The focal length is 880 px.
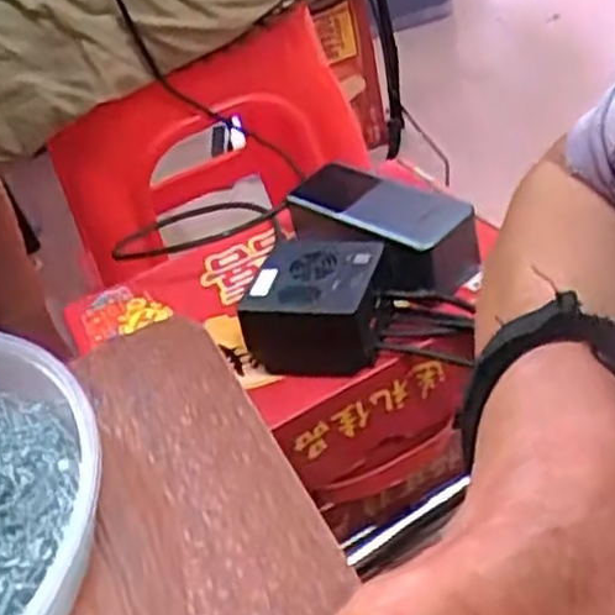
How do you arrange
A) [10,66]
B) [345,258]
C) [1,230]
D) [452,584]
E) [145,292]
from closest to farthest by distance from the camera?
[452,584]
[345,258]
[145,292]
[10,66]
[1,230]

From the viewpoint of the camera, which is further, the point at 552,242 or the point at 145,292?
the point at 145,292

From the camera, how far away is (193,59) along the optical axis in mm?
820

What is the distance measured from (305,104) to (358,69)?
16.86 inches

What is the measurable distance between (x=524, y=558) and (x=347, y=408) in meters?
0.37

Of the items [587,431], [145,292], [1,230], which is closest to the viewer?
[587,431]

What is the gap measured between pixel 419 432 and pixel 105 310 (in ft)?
0.76

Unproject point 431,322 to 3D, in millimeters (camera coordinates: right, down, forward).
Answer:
(76, 9, 539)

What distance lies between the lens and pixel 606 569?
16.8cm

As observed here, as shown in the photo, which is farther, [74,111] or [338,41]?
[338,41]

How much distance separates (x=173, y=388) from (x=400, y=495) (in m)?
0.21

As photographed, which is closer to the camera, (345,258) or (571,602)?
(571,602)

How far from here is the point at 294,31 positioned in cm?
88.7

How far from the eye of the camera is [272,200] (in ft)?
4.59

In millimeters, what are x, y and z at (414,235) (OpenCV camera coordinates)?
(65, -44, 541)

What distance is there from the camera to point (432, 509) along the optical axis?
0.63m

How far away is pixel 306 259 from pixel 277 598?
0.24 metres

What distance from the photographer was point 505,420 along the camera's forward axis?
23.3 cm

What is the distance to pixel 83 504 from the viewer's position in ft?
1.17

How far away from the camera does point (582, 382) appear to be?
22.8 centimetres

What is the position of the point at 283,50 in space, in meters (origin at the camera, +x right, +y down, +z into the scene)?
(-0.024, -0.259, 0.889)

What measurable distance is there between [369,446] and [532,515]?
374mm

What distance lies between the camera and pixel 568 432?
207 mm
